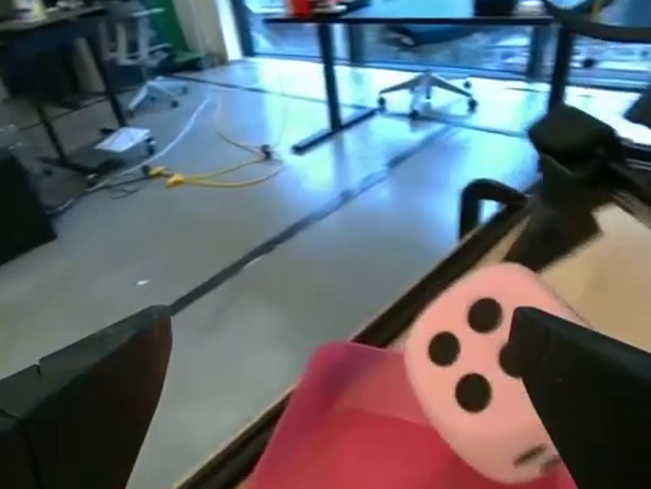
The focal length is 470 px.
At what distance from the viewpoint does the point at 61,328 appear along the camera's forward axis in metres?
1.691

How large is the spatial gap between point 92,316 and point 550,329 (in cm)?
190.3

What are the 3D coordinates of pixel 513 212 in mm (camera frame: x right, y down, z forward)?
(233, -40, 600)

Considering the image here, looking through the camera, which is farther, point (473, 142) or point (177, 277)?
point (473, 142)

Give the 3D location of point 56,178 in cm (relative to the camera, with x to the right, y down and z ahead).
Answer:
(-158.6, -39.1, 263.0)

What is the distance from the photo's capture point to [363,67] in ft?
12.585

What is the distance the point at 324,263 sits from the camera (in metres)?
1.860

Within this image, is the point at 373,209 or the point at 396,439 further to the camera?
the point at 373,209

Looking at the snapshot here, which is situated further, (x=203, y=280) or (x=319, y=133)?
(x=319, y=133)

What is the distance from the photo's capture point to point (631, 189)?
0.260 m

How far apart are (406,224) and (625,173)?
69.83 inches

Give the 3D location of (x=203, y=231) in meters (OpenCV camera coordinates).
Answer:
(-0.575, -0.061, 2.159)

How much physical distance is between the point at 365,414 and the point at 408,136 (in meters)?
2.573

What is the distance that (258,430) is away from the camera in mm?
375

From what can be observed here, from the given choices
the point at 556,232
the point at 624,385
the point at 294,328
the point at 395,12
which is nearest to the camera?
the point at 624,385

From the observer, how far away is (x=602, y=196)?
0.893 feet

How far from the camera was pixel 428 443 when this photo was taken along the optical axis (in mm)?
372

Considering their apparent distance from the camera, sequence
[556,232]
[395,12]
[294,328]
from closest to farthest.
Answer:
[556,232] < [294,328] < [395,12]

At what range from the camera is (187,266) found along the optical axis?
1.935 metres

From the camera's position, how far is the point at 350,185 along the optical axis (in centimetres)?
235.8

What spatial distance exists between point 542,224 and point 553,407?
20.9cm

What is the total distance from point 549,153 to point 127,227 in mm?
2315

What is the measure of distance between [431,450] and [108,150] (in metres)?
2.839
